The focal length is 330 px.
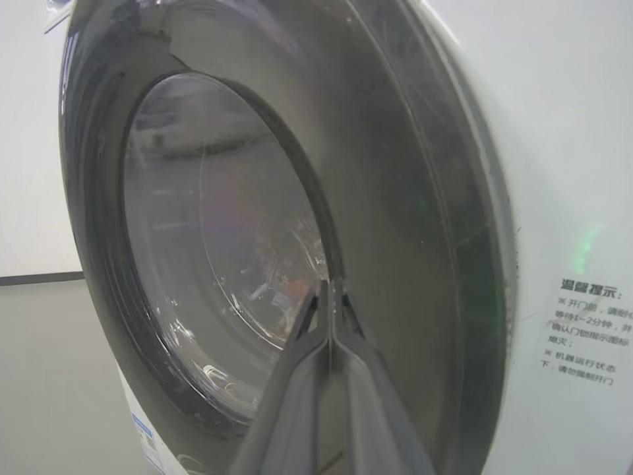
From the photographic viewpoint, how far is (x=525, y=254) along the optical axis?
127 millimetres

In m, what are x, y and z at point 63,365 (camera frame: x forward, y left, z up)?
(0.823, 0.655, -0.333)

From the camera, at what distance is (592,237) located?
0.367 feet

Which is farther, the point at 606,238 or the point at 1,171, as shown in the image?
the point at 1,171

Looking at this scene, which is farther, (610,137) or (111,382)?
(111,382)

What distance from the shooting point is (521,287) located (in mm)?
130

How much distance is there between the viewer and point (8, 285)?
4.370 ft

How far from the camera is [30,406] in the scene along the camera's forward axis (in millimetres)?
687

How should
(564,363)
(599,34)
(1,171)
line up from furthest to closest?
(1,171)
(564,363)
(599,34)

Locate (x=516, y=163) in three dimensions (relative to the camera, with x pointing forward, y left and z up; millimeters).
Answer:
(121, -77, 28)

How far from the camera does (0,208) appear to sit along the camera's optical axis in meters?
1.252

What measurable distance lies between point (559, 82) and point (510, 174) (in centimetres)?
3.5

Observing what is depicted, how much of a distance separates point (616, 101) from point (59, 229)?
1722 millimetres

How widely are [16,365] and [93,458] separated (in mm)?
464

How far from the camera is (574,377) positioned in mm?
125

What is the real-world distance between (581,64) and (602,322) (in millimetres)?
92

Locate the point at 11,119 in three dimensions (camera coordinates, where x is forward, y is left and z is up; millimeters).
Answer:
(1183, 1155, 449)

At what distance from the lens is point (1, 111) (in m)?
1.166

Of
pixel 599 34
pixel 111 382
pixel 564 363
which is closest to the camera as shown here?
pixel 599 34

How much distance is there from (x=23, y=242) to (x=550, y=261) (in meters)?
1.766

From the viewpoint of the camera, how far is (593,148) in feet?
0.349

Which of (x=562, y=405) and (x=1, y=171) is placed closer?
(x=562, y=405)

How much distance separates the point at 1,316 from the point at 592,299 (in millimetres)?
1536
